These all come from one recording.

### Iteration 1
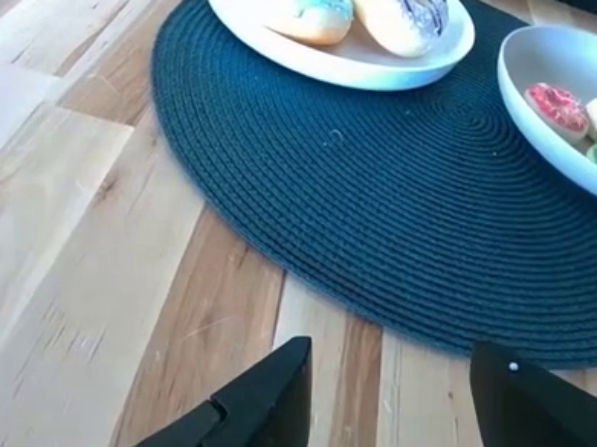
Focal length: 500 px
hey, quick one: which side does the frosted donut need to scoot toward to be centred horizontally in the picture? left

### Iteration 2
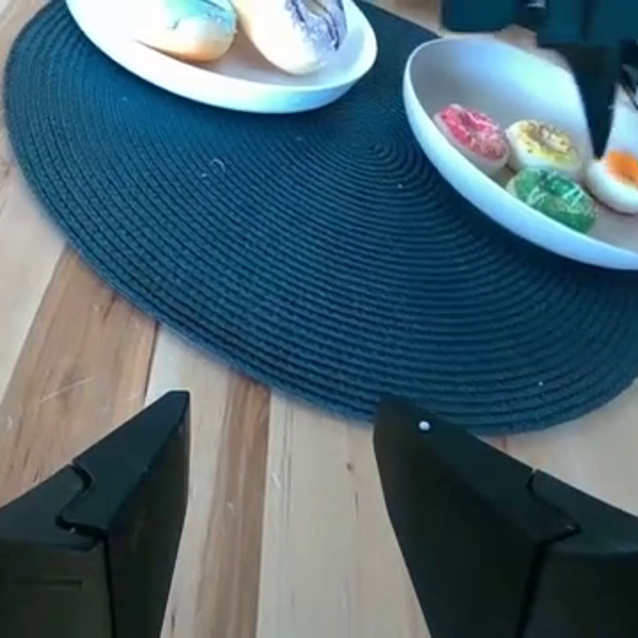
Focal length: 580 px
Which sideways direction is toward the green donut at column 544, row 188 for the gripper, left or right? right
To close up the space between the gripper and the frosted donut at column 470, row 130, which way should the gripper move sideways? right
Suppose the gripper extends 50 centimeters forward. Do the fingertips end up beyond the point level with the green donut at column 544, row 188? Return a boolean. true
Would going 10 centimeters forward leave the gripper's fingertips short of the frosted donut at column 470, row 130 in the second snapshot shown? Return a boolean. true
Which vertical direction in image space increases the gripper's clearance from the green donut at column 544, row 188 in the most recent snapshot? down
